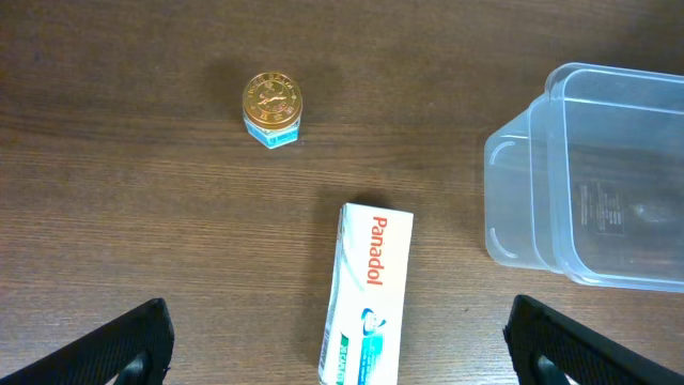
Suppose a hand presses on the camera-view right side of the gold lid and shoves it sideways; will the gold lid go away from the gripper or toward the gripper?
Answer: away from the gripper
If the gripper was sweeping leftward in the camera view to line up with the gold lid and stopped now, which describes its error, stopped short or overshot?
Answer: stopped short
